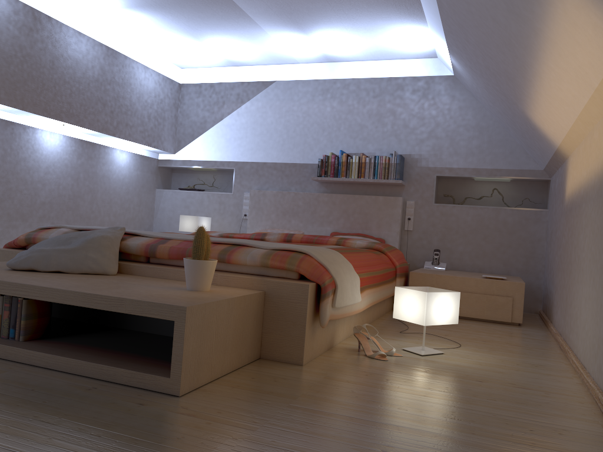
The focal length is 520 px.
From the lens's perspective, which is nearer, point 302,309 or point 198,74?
point 302,309

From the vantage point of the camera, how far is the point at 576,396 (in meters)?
2.13

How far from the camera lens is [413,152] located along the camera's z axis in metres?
5.16

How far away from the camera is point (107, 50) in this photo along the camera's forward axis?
498cm

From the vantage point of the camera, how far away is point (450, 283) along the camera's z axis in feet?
13.4

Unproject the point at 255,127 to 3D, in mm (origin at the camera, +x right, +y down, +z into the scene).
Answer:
(-504, -1090, 5771)

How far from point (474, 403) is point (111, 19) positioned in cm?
447

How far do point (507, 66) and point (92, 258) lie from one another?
2.65 metres

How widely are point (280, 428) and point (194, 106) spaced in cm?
507

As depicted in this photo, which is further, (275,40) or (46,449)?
(275,40)

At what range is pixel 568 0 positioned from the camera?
1.90 meters

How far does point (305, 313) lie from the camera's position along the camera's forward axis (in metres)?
2.29

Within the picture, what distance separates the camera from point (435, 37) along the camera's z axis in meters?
4.46

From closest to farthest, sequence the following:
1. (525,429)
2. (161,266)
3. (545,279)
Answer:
1. (525,429)
2. (161,266)
3. (545,279)

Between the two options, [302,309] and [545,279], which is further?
[545,279]

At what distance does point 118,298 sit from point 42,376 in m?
0.39

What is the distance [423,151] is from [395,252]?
1.40 meters

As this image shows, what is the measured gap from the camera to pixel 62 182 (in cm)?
485

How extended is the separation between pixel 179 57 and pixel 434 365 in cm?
453

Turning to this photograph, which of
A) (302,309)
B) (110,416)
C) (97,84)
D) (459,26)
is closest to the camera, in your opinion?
(110,416)

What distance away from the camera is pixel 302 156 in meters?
5.57

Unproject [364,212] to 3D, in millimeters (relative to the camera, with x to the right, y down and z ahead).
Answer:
(626, -138, 5211)

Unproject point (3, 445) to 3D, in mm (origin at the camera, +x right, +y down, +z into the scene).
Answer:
(-745, 548, 1304)
